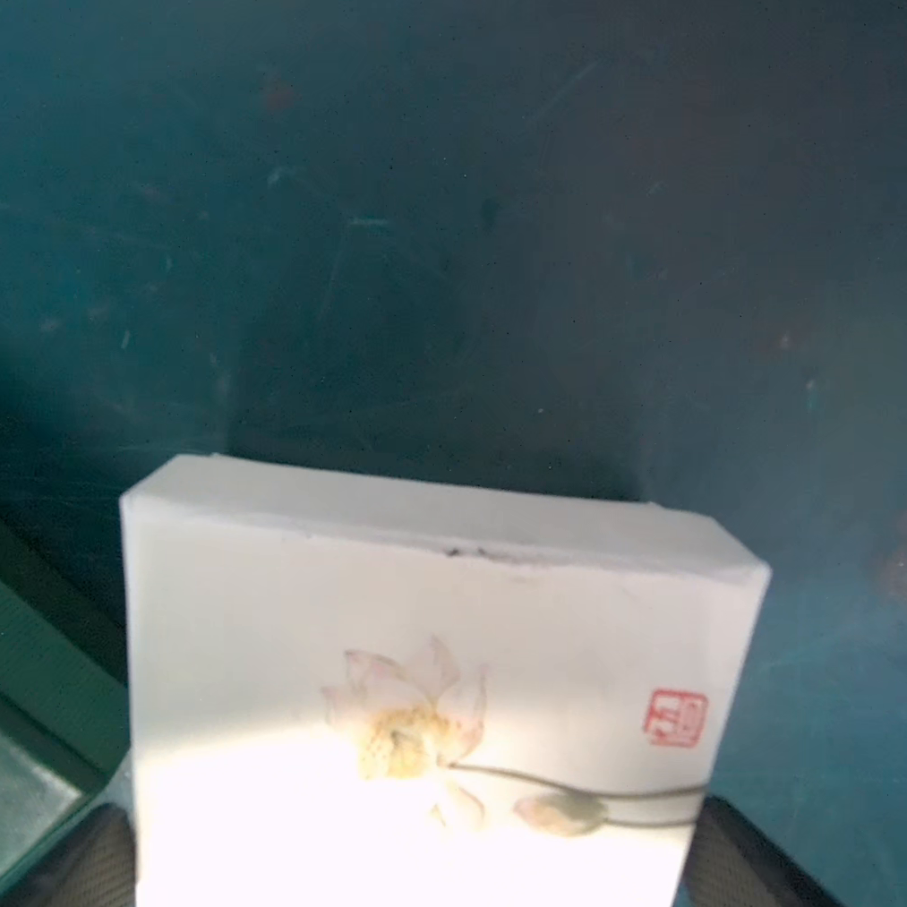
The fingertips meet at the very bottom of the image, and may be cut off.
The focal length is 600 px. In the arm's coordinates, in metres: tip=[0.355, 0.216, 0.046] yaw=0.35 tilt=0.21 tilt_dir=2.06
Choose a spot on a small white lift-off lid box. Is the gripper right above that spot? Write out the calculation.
Small white lift-off lid box: at (387, 640)
Where the gripper would land: (396, 856)
Gap right in the image ≈ -0.001 m
Gap up in the image ≈ 0.037 m
Image right, in the arm's axes = (cos(yaw), sin(yaw)) = (cos(0.35), sin(0.35)) = (0.939, 0.343)
Image up, in the arm's axes = (-sin(yaw), cos(yaw)) = (-0.343, 0.939)
Move = gap right × image right + gap up × image up = -0.001 × (0.939, 0.343) + 0.037 × (-0.343, 0.939) = (-0.014, 0.034) m
Goal = tip + move = (0.355, 0.216) + (-0.014, 0.034) = (0.341, 0.250) m
Length of the move = √((-0.014)² + 0.034²) = 0.037 m
Lined up (within 0.02 m)? 0.037 ≥ 0.02, so no
